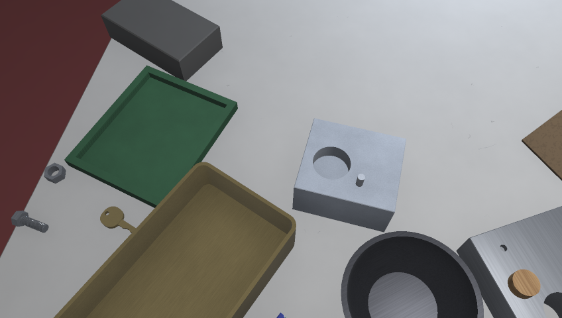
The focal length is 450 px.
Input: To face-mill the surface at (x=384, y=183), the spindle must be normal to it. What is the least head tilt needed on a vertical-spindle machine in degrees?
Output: 0
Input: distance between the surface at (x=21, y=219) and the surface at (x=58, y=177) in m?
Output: 0.048
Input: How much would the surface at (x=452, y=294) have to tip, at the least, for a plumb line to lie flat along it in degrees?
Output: 44
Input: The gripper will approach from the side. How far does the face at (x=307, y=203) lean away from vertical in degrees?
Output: 0
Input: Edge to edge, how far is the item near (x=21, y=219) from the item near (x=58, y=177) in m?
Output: 0.035
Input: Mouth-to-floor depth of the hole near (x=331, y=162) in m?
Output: 0.015
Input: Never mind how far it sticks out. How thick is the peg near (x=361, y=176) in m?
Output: 0.006
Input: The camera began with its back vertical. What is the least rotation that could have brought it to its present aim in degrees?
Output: 59
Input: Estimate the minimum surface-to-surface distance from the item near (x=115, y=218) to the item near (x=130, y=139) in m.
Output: 0.016
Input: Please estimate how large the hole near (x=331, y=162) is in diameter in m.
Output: 0.033
